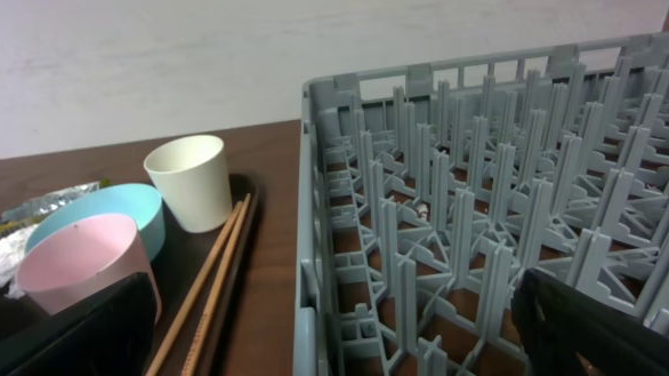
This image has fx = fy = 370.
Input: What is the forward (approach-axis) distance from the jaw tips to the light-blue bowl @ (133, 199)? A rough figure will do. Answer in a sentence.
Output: The remaining forward travel before the fingers are even with the light-blue bowl @ (133, 199) is 27 cm.
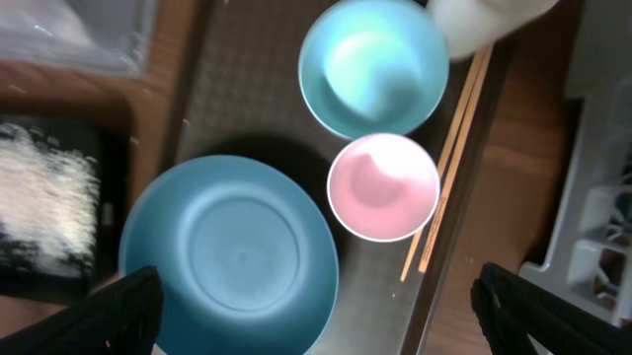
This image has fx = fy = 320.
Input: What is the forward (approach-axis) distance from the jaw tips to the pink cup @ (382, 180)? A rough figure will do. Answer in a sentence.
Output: The remaining forward travel before the fingers are even with the pink cup @ (382, 180) is 15 cm.
